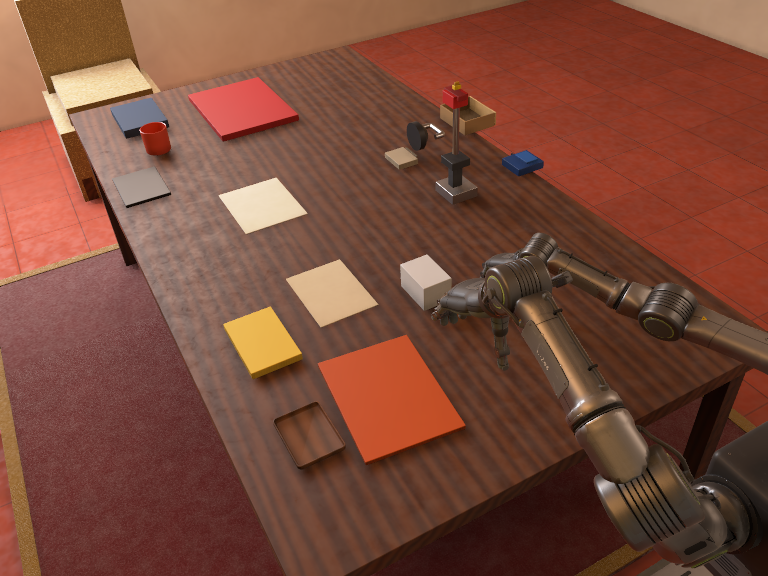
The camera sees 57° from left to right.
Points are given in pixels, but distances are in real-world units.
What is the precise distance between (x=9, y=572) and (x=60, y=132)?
2338 mm

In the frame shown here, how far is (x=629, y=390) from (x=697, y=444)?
1.993 ft

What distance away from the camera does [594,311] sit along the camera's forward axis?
1943mm

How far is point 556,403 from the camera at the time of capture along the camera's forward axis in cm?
169.9

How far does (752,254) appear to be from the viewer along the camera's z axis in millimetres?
3351

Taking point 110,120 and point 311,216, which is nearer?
point 311,216

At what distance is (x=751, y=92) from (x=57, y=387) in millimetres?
4453

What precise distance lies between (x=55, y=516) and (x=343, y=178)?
1.519 meters

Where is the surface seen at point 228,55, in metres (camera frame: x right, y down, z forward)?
(-1.143, -1.708, 5.240)

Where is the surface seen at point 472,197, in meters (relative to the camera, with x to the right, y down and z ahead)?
(0.299, -0.306, 2.413)

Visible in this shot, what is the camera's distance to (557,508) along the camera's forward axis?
2338 mm

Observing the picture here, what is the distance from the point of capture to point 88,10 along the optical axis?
13.192ft

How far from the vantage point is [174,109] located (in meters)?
3.073

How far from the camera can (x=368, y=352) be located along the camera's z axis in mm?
1848

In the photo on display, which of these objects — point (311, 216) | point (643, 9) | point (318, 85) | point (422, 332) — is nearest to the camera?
point (422, 332)

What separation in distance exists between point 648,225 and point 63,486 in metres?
2.857

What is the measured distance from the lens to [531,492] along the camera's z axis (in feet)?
7.839

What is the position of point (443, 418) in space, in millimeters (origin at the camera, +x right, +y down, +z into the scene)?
(139, 305, 1666)

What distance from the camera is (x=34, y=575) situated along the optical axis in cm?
224.0

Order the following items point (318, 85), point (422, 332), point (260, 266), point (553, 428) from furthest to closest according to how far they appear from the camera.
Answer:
1. point (318, 85)
2. point (260, 266)
3. point (422, 332)
4. point (553, 428)

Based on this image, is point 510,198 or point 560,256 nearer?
point 560,256

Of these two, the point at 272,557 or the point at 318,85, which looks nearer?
the point at 272,557

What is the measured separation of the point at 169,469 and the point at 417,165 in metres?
1.407
